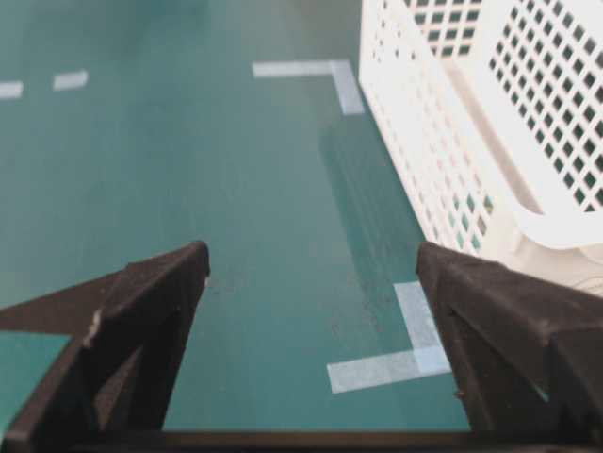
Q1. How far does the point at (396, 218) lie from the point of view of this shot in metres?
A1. About 0.433 m

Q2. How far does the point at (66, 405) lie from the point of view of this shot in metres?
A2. About 0.080 m

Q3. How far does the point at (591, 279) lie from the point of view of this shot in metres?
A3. About 0.312 m

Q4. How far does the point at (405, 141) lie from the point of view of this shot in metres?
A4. About 0.432 m

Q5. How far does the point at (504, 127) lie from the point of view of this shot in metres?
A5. About 0.495 m

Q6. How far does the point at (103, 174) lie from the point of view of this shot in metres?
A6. About 0.445 m

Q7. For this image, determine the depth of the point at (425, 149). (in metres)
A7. About 0.393 m

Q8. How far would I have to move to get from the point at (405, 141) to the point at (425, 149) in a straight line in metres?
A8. About 0.042 m

